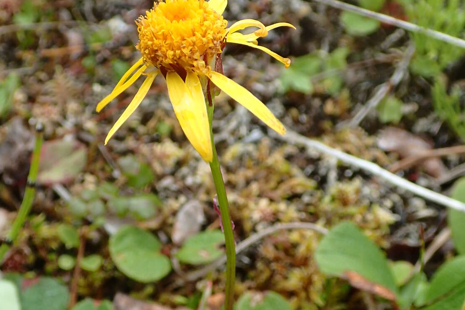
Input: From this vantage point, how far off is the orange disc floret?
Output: The camera is 14.0 centimetres from the orange disc floret.
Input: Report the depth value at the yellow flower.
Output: About 13.9 centimetres.
